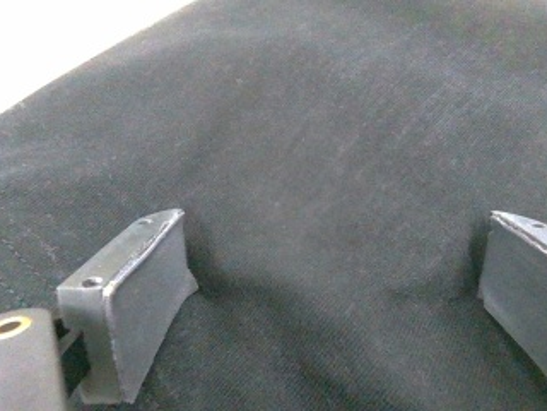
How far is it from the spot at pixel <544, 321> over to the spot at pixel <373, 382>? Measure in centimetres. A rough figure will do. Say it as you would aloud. Four centimetres.
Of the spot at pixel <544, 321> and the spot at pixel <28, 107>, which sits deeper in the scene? The spot at pixel <28, 107>.
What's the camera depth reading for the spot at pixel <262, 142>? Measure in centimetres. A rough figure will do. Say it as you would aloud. Fourteen centimetres.
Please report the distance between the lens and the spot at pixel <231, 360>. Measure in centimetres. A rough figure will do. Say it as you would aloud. Nine centimetres.
